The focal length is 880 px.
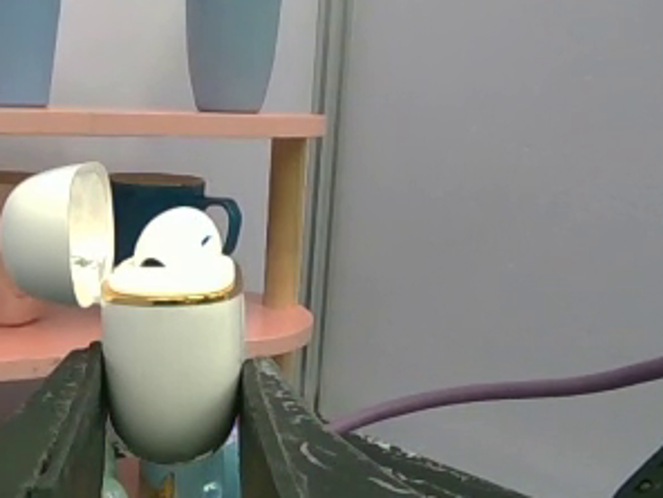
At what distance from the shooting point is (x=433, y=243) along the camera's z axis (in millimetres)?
1011

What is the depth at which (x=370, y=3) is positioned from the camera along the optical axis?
3.408ft

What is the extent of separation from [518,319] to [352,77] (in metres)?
0.343

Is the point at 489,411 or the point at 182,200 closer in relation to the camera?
the point at 182,200

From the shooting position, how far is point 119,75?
84.2cm

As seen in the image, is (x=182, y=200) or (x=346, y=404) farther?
(x=346, y=404)

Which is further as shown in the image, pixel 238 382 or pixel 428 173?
pixel 428 173

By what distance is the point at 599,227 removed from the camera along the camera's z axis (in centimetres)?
89.2

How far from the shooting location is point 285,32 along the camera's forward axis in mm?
1022

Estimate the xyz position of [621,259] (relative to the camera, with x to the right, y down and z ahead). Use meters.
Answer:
(0.269, 0.010, 0.882)

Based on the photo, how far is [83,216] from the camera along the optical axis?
13.4cm

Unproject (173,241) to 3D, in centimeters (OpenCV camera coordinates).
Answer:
(-2.4, -0.1, 13.3)

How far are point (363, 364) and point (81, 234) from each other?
969mm

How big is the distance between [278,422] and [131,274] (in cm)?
3.5

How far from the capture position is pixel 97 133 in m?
0.573

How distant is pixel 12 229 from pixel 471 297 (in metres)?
0.882

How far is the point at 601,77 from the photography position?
0.880 metres

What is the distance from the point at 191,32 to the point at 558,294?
46.4cm

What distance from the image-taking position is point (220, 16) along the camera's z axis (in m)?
0.666

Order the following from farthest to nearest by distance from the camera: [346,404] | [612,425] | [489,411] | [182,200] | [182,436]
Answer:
[346,404] → [489,411] → [612,425] → [182,200] → [182,436]

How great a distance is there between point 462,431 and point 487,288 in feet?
0.544

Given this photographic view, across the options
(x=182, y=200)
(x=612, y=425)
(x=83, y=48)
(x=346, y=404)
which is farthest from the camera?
(x=346, y=404)

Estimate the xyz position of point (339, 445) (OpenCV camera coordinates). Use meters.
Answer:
(0.001, 0.023, 0.103)
